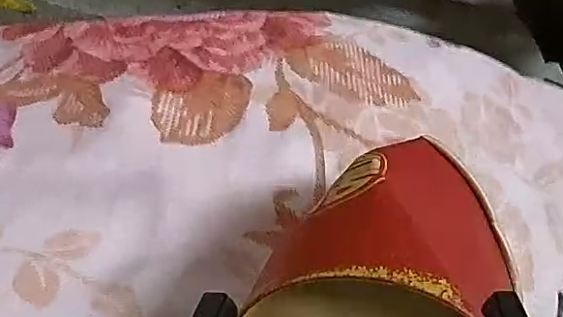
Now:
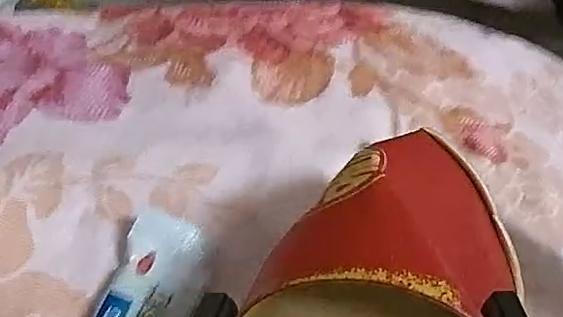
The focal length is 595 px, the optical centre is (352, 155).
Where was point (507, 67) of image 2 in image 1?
[457, 87]
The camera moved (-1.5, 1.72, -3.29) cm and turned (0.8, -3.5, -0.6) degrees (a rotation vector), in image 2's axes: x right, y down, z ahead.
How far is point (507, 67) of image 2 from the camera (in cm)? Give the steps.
Same point in image 1: (457, 87)
Lens distortion: small
With the camera's turn undone = (457, 87) rotated by (-0.8, 3.5, 0.6) degrees = (495, 96)
Shift in y = 96 - 67 = 29 px
Pixels from centre = 96 - 155 = -59 px
Depth = (focal length · move down - pixels from centre · move ahead) / shift = (595 · 1.72 - (-59) · (-3.29)) / 29 = (1023.4 - 194.11) / 29 = 829.29 / 29 = 28.6 cm
